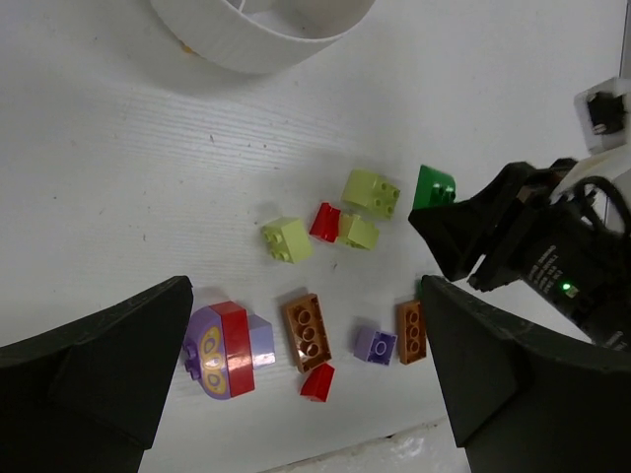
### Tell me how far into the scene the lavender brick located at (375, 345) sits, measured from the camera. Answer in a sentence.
Its depth is about 14.5 inches.

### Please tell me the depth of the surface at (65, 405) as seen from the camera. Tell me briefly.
Around 3.1 inches.

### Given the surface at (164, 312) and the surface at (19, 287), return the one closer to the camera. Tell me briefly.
Going with the surface at (164, 312).

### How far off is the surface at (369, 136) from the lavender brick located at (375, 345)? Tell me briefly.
Just about 7.9 inches.

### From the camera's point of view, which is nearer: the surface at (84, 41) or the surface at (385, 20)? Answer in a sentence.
The surface at (84, 41) sits closer.

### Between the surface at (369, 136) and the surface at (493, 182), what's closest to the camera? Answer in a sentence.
The surface at (493, 182) is closer to the camera.

